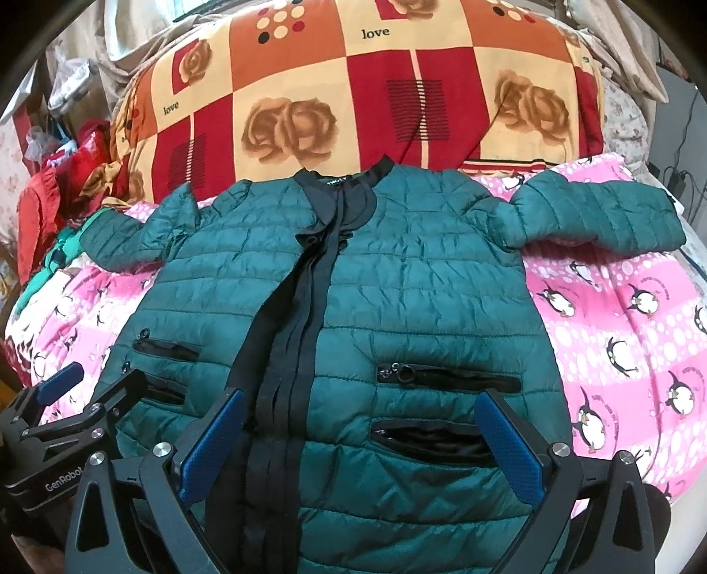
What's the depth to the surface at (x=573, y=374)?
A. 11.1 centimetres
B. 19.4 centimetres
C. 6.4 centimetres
B. 19.4 centimetres
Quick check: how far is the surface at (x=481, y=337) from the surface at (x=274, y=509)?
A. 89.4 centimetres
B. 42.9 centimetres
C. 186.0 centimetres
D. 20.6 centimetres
D. 20.6 centimetres
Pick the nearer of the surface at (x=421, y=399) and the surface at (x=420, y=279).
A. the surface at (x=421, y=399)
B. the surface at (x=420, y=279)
A. the surface at (x=421, y=399)
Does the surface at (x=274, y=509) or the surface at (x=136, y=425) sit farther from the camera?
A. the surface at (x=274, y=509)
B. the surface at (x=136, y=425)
B. the surface at (x=136, y=425)
